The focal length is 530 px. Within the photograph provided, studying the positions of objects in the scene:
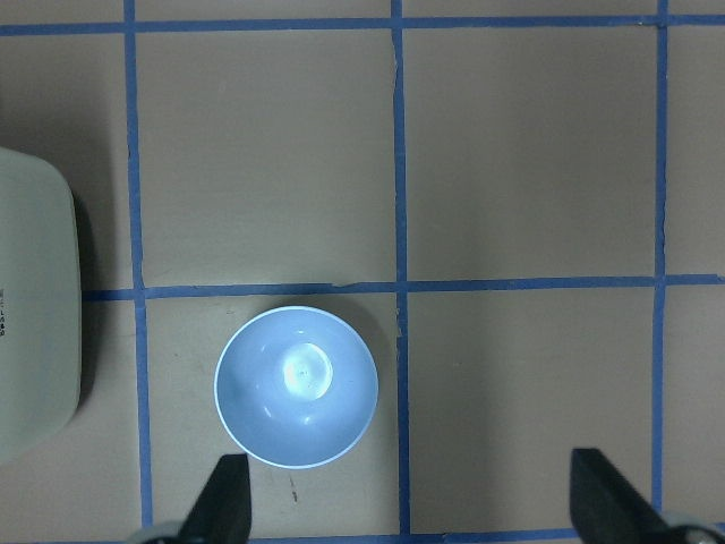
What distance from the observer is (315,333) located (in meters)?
0.476

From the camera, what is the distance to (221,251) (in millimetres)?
484

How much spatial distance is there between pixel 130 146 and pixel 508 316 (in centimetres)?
38.0

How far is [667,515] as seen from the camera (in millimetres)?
499

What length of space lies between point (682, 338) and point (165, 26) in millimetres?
556

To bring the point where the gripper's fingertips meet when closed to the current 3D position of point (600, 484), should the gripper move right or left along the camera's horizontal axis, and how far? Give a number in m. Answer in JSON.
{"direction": "right", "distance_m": 0.044}

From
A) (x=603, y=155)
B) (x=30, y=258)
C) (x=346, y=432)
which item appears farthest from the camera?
(x=603, y=155)

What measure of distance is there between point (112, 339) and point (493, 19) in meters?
0.456

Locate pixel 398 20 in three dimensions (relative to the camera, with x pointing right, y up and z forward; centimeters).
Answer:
(3.0, 23.0, 47.7)

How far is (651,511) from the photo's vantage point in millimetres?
113

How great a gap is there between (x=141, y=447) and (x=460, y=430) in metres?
0.299

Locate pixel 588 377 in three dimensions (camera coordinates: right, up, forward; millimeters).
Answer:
(209, -97, 493)

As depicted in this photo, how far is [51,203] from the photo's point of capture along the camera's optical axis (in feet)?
1.411

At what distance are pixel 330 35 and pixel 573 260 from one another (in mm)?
304

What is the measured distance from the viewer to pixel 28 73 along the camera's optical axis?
18.63 inches

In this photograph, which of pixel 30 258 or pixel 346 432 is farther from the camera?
pixel 346 432

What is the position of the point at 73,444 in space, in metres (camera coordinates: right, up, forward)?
(-0.273, -0.159, 0.488)

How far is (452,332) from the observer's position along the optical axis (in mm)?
490

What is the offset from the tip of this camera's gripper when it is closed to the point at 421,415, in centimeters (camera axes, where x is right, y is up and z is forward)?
(4.1, -7.5, 33.4)

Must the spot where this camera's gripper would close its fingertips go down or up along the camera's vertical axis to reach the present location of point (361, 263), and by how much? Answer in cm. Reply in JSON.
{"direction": "up", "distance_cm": 6.7}

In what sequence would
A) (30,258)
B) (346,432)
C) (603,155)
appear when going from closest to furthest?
(30,258), (346,432), (603,155)

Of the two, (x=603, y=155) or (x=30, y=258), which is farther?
(x=603, y=155)

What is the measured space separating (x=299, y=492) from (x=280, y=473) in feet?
0.085

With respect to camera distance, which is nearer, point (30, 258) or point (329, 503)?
point (30, 258)

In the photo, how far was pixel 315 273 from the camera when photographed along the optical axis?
1.600 ft

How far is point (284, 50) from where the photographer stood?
0.476 metres

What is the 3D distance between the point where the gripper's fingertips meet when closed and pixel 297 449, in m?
0.321
